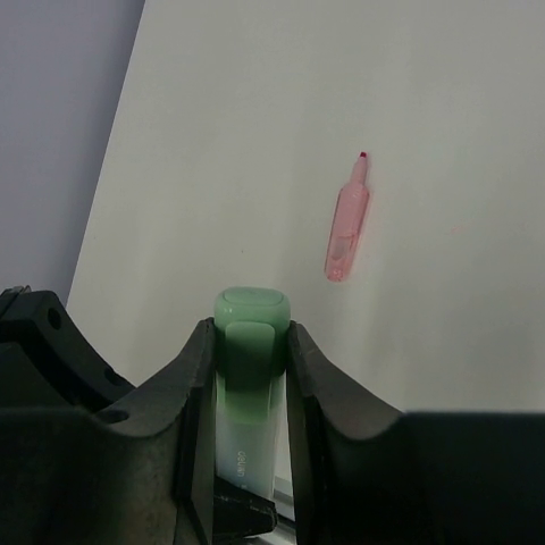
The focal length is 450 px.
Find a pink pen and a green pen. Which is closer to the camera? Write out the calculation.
Pink pen: at (351, 207), depth ≈ 38.6 cm
Green pen: at (250, 315), depth ≈ 12.7 cm
Comparison: 12.7 < 38.6
Closer: green pen
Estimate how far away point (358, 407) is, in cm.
8.0
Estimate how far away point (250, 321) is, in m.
0.127
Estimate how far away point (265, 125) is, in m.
0.483
